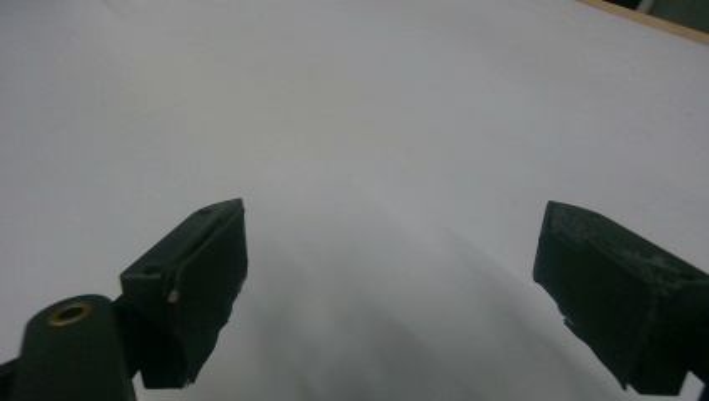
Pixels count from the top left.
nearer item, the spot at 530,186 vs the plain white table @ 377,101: spot at 530,186
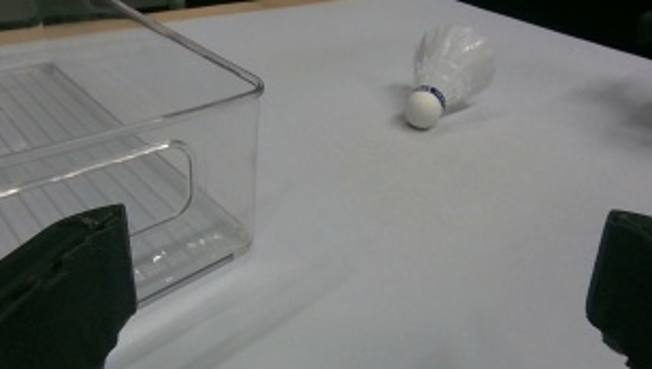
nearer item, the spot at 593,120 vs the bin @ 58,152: bin @ 58,152
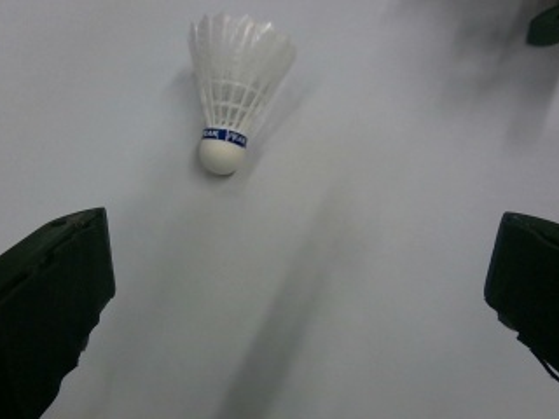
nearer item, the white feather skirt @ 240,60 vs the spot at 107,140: white feather skirt @ 240,60
